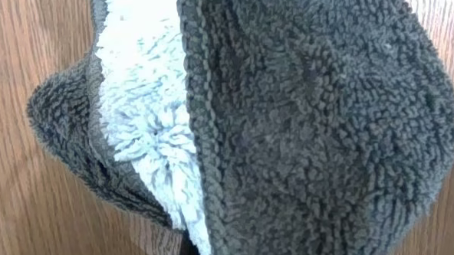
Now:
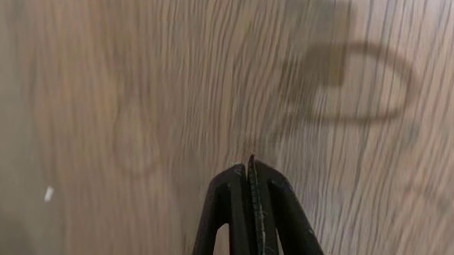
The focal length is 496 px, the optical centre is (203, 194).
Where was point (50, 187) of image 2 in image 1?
out of view
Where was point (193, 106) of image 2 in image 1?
[63, 18]
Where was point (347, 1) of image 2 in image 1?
out of view
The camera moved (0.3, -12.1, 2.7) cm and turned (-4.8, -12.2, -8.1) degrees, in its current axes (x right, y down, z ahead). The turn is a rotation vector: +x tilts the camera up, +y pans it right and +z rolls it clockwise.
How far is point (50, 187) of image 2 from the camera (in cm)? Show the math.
Match in image 1: out of view, so can't triangulate
Estimated depth ~ 46.4 cm
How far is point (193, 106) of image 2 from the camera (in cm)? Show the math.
Match in image 1: (63, 18)
Lens distortion: small
Without the rotation = (63, 18) rotated by (4.8, 12.2, 8.1) degrees = (198, -35)
Parallax in y = -35 - 106 = -141 px
Pixels from centre = -35 - 194 = -229 px
Depth = (focal length * move down - pixels from centre * move ahead) / parallax = (496 * (-12.1) - (-229) * 2.7) / (-141) = (-6001.6 - (-618.3)) / (-141) = -5383.3 / (-141) = 38.2 cm
